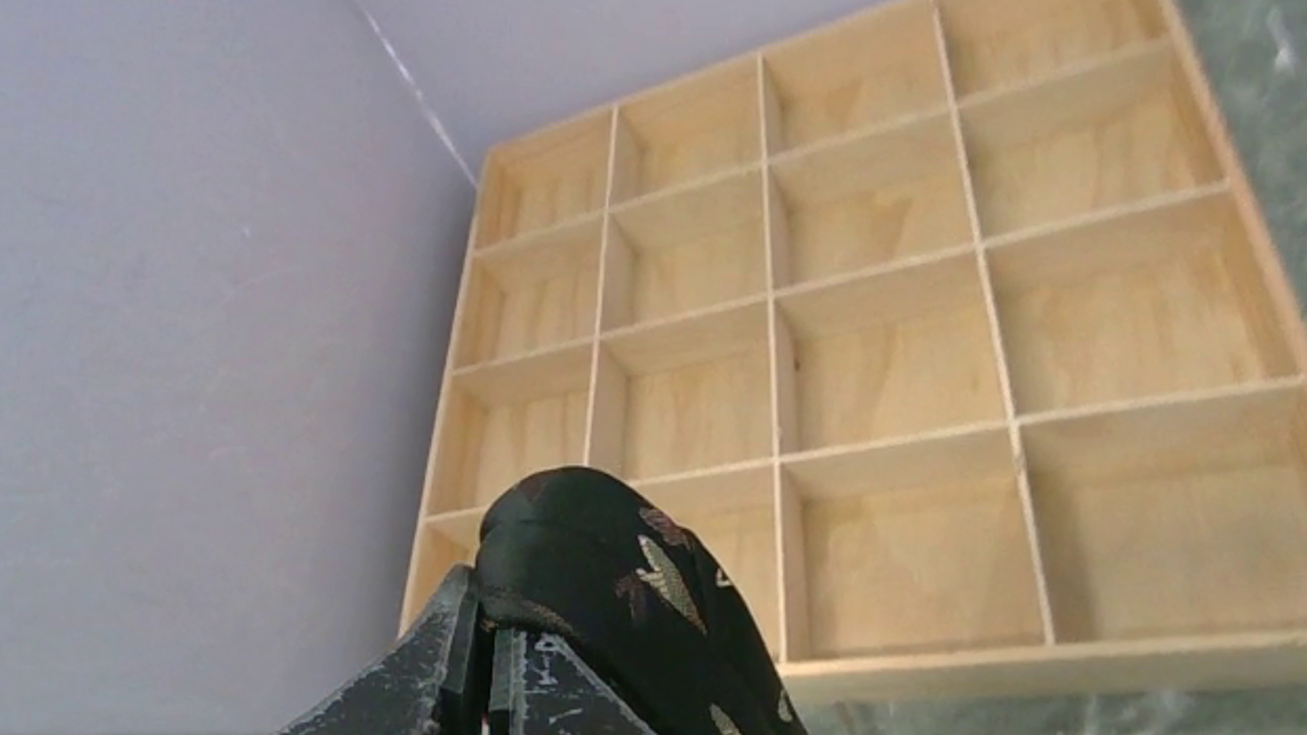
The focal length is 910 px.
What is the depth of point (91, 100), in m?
0.447
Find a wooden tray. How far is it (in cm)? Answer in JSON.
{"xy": [880, 298], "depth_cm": 50.4}
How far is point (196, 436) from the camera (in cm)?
47.7
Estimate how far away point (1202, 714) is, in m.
0.369
